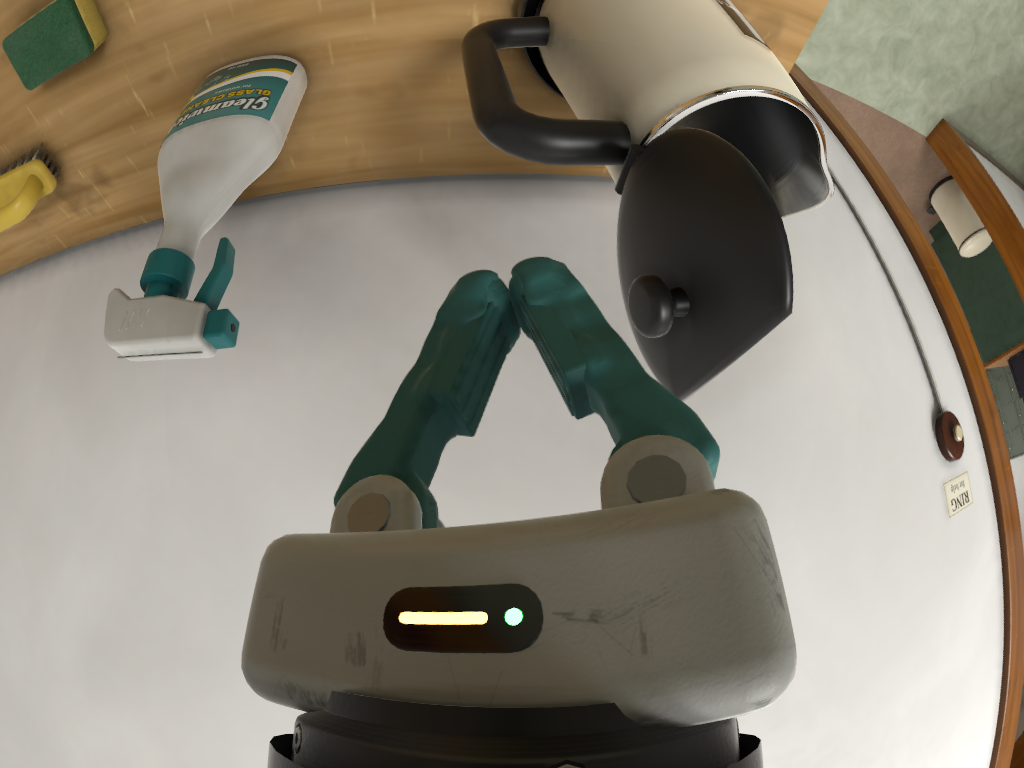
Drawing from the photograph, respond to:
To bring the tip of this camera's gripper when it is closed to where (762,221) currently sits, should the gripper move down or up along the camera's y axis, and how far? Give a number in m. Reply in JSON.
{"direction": "up", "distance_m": 0.024}

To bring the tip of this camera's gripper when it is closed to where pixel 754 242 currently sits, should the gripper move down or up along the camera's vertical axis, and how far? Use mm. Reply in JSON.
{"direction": "up", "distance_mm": 19}

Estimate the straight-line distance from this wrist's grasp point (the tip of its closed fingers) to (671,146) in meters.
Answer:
0.092

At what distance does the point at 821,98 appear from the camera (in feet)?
2.174

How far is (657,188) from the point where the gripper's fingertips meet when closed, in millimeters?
87

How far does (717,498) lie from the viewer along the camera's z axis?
4.6 centimetres

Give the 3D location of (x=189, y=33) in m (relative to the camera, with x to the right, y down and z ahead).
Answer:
(-0.265, -0.288, 0.209)

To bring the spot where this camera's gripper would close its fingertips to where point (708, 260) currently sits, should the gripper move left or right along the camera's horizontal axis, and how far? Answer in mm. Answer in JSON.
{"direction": "right", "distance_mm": 67}

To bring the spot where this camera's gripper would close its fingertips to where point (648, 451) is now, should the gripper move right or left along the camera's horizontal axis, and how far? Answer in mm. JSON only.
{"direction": "right", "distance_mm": 21}

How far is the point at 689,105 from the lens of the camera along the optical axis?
0.154 m

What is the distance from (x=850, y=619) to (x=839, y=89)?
168.2 cm

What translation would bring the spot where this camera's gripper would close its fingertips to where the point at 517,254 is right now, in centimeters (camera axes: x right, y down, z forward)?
(0.4, -9.9, 28.9)

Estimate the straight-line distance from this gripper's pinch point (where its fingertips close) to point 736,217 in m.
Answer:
0.076

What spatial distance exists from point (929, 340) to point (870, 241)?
0.179 m

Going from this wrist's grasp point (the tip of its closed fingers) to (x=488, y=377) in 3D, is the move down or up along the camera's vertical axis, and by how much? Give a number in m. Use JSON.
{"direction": "down", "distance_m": 0.023}

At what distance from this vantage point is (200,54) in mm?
232

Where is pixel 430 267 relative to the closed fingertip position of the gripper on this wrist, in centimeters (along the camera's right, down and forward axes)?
(-7.7, -8.3, 27.5)

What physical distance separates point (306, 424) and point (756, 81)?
37.4 centimetres

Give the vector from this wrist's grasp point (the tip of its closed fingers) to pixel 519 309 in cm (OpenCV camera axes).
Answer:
(0.1, 0.6, -1.1)

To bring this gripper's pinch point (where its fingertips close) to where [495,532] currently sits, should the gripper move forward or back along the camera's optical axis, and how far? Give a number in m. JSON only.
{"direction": "back", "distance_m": 0.069}
